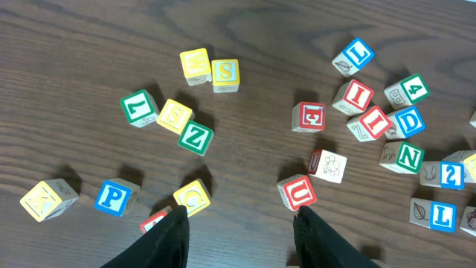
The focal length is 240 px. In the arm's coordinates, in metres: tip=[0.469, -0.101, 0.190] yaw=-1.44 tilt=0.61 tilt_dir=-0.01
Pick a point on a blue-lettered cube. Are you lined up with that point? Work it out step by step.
Blue-lettered cube: at (120, 190)
Spot straight below the gripper: (223, 186)
Error right in the image ≈ -0.107 m
Error up in the image ≈ -0.003 m
Image right, in the arm's axes = (cos(yaw), sin(yaw)) = (cos(-1.44), sin(-1.44)) = (0.130, -0.991)
Image up, in the arm's axes = (-sin(yaw), cos(yaw)) = (0.991, 0.130)
Move = error right * image right + error up * image up = -0.107 * (0.130, -0.991) + (-0.003) * (0.991, 0.130) = (-0.017, 0.106) m
Target = tip + move = (0.469, -0.101) + (-0.017, 0.106) = (0.452, 0.005) m
Length of the move = sqrt((-0.017)^2 + 0.106^2) = 0.107 m
Lined up (within 0.02 m)? 0.107 >= 0.02, so no
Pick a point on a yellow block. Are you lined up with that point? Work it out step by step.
Yellow block: at (192, 196)
Spot straight below the gripper: (223, 186)
Error right in the image ≈ -0.033 m
Error up in the image ≈ -0.008 m
Image right, in the arm's axes = (cos(yaw), sin(yaw)) = (cos(-1.44), sin(-1.44)) = (0.130, -0.991)
Image up, in the arm's axes = (-sin(yaw), cos(yaw)) = (0.991, 0.130)
Move = error right * image right + error up * image up = -0.033 * (0.130, -0.991) + (-0.008) * (0.991, 0.130) = (-0.012, 0.032) m
Target = tip + move = (0.469, -0.101) + (-0.012, 0.032) = (0.457, -0.069) m
Length of the move = sqrt((-0.012)^2 + 0.032^2) = 0.034 m
Lined up (within 0.02 m)? 0.034 >= 0.02, so no
